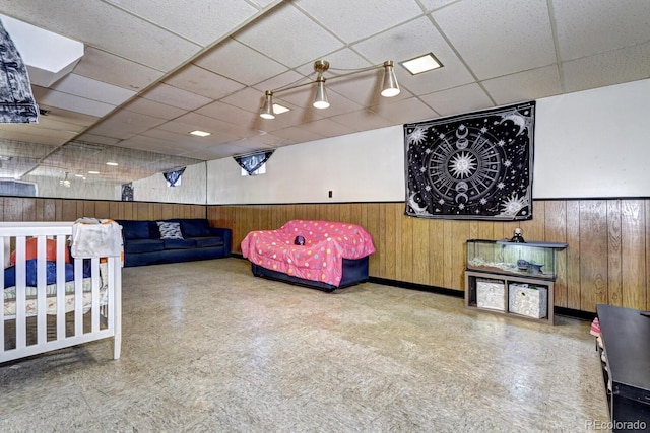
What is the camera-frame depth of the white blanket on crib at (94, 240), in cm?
209.2
